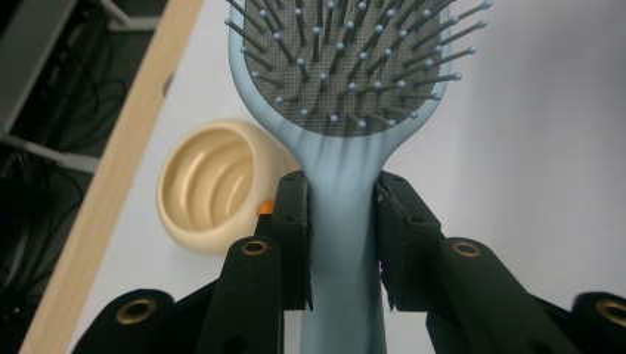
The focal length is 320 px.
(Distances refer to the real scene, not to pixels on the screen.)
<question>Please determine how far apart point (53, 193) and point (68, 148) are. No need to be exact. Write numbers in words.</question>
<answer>Two hundred twenty-four millimetres.</answer>
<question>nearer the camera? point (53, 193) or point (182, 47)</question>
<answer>Point (182, 47).</answer>
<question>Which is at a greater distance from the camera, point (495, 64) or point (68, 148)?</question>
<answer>Point (68, 148).</answer>
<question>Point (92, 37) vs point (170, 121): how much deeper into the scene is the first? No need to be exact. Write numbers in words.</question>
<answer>One thousand three hundred thirty-nine millimetres.</answer>
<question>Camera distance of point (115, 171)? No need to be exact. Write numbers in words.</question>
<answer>Four hundred twenty-seven millimetres.</answer>
